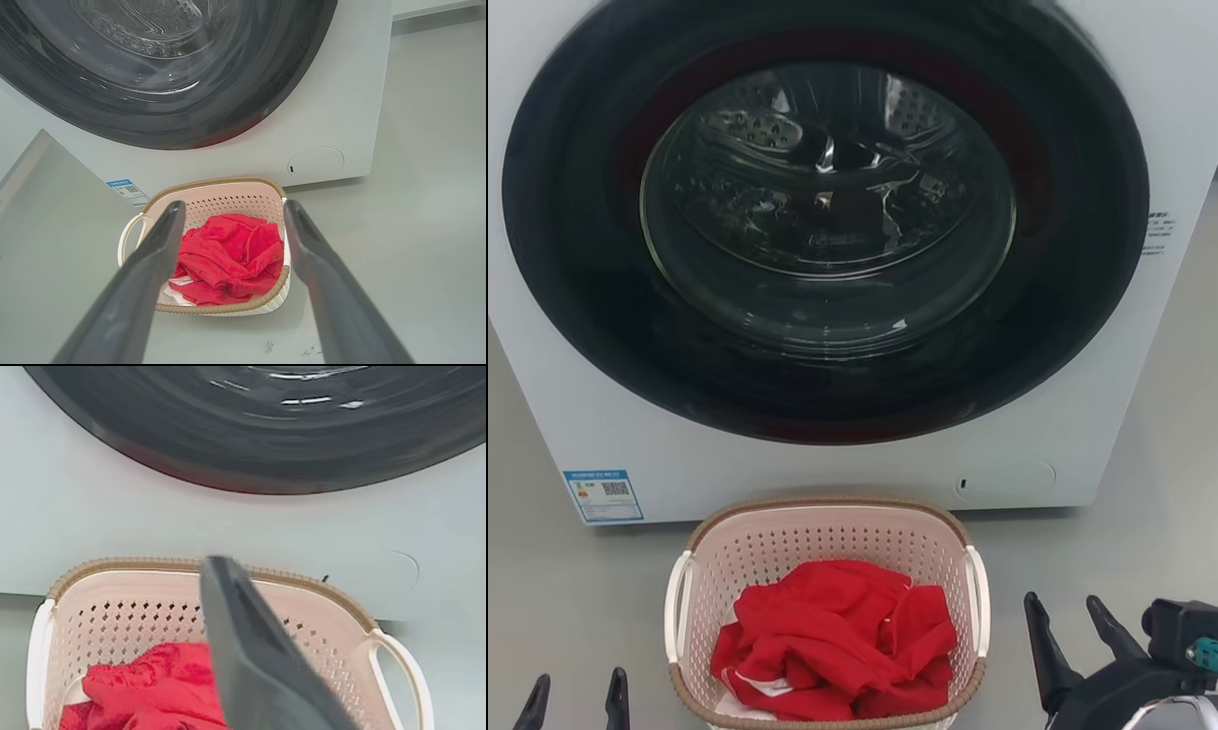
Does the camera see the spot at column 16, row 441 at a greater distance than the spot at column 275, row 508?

no

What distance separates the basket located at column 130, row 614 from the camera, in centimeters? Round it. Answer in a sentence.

Seen from the camera, the basket located at column 130, row 614 lies at a depth of 55 cm.

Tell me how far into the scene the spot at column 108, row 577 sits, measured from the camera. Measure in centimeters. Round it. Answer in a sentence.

The estimated depth of the spot at column 108, row 577 from the camera is 51 cm.

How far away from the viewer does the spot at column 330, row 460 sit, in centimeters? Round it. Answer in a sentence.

The camera depth at the spot at column 330, row 460 is 52 cm.

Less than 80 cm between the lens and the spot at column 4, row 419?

yes

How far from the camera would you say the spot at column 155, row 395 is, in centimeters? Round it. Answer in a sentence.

The distance between the lens and the spot at column 155, row 395 is 45 cm.

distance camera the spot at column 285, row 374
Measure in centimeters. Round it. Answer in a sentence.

Seen from the camera, the spot at column 285, row 374 lies at a depth of 48 cm.

